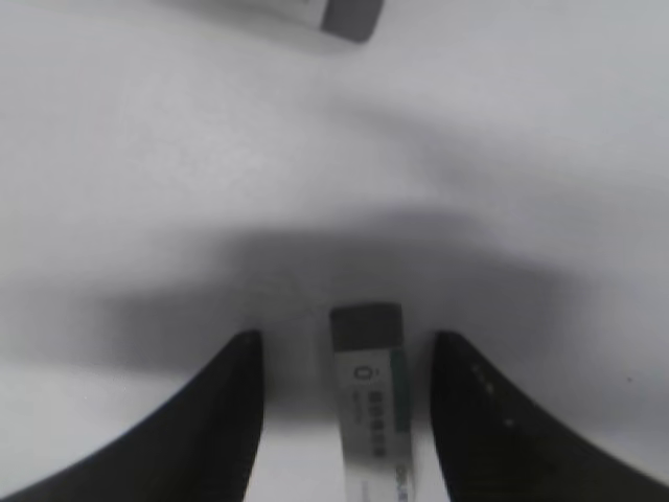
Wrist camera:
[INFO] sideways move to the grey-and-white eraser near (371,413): Right by 0.6 cm.
